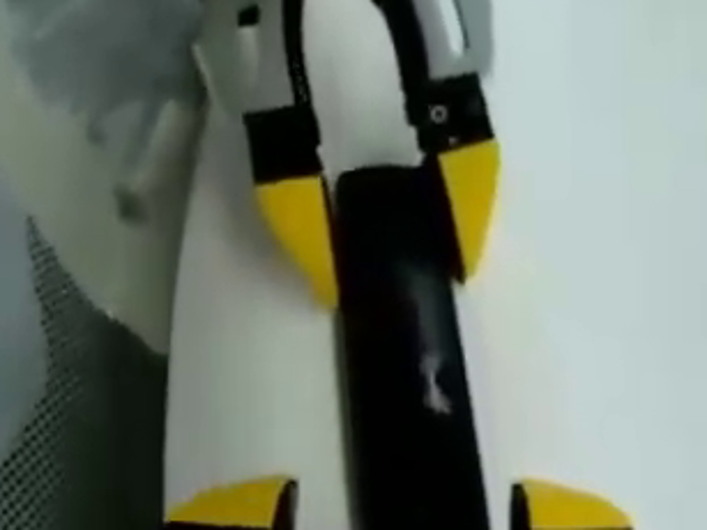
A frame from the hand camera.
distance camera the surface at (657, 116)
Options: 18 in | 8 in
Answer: 8 in
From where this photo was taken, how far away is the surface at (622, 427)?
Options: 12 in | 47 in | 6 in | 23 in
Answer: 6 in
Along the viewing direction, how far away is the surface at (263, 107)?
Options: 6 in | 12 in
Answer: 6 in
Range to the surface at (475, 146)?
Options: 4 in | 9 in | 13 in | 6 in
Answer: 6 in
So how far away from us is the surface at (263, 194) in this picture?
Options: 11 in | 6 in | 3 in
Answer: 6 in
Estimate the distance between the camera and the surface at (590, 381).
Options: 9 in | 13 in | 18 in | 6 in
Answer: 6 in
